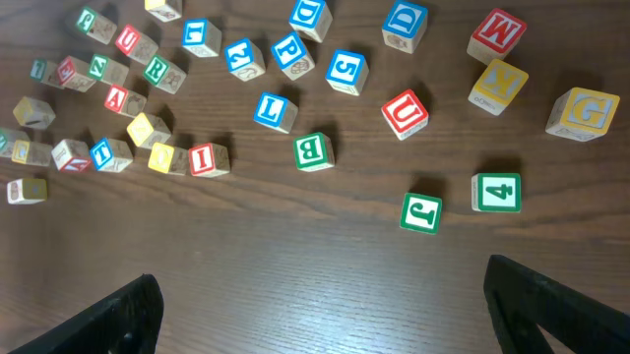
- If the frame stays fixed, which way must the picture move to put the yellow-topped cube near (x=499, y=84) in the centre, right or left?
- Left.
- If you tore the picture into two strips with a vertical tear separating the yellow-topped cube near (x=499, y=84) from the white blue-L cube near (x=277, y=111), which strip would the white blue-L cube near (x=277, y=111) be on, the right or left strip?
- Left.
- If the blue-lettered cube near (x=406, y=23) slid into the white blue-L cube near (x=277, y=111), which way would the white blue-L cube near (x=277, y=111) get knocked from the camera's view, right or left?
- Left.
